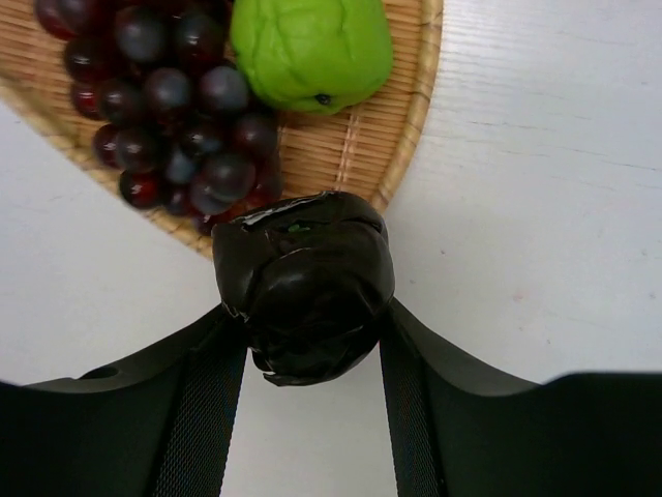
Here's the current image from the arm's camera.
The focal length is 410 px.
Input: Compare the fruit bowl at <409, 136> with the dark fruit at <305, 281>: which one is closer to the camera?
Output: dark fruit
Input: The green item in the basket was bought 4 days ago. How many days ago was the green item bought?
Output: The green item was bought 4 days ago.
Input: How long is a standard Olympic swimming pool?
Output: A standard Olympic swimming pool is 50 metres long.
Input: Distance, the fruit bowl at <409, 136> to the dark fruit at <305, 281>, in m? Roughly is fine. Just the number.
Output: 0.12
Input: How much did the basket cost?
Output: Can't tell from the photo.
Input: In the actual world, the point at <88, 59> is how far from the point at <386, 217>, in m? Roughly is fine. Just the number.
Output: 0.16
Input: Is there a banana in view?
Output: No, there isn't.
Input: What depth would a depth sensor at the camera report for the point at <563, 352>, in m? Roughly is fine. Just the number.
Output: 0.25
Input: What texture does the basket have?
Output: A woven texture.
